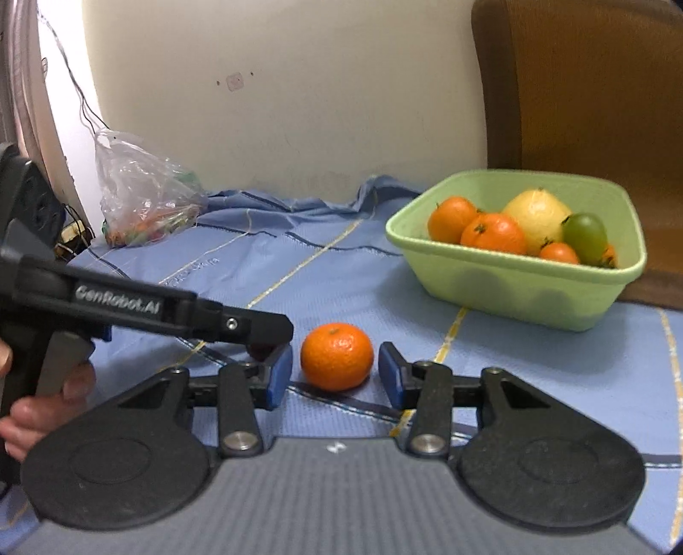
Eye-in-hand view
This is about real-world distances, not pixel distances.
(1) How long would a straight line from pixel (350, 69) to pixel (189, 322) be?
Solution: ~34.3 centimetres
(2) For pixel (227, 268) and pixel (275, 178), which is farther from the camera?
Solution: Pixel (275, 178)
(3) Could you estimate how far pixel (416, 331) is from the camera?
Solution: ~18.7 centimetres
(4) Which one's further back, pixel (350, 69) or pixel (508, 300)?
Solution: Pixel (350, 69)
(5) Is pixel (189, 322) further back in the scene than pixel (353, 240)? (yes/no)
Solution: No
